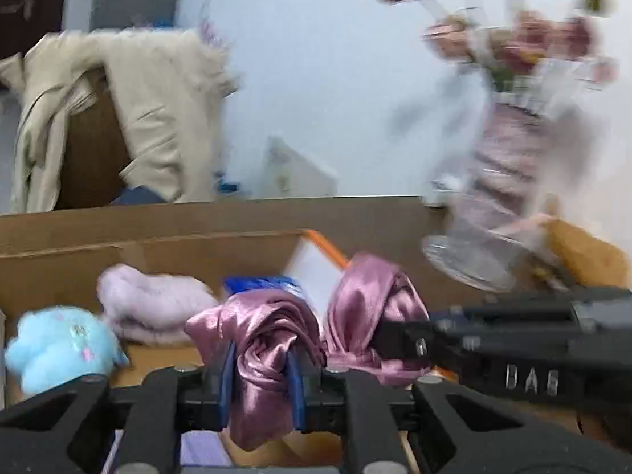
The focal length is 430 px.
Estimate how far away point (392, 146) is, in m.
1.028
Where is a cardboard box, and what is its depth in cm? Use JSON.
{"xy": [0, 288], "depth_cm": 31.3}
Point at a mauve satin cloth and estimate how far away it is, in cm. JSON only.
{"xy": [265, 322], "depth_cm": 14.6}
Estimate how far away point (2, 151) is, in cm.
246.1
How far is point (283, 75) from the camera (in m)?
1.459
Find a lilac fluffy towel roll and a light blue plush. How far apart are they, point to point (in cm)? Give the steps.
Lilac fluffy towel roll: at (149, 309), depth: about 32.9 cm
Light blue plush: at (60, 344), depth: about 28.2 cm
Difference across the image: about 6.2 cm
Depth difference = 32.9 - 28.2 = 4.7 cm
Straight-line distance = sqrt(difference across the image^2 + depth difference^2) = sqrt(6.2^2 + 4.7^2) = 7.8 cm
